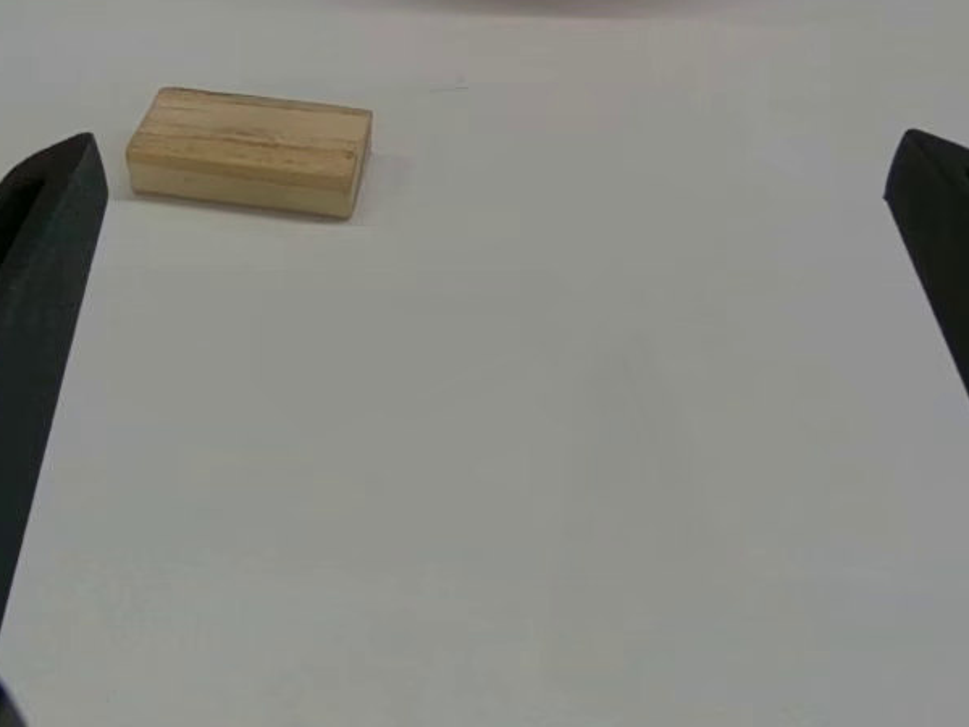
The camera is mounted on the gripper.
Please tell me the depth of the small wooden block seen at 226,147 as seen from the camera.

About 27.3 cm

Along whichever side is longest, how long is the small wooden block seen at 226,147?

About 6.2 cm

